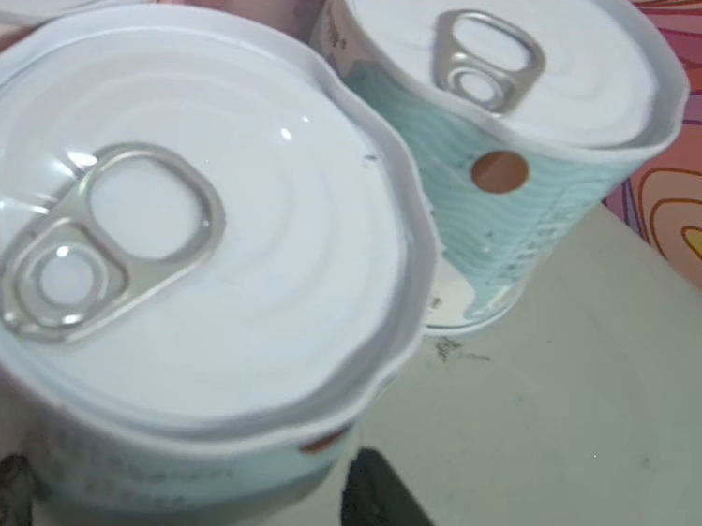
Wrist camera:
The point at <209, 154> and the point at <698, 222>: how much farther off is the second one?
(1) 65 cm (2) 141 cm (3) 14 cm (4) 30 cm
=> 1
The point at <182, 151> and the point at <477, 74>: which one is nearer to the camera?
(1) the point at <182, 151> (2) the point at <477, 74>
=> 1
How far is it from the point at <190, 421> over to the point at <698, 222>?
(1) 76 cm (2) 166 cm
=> 1
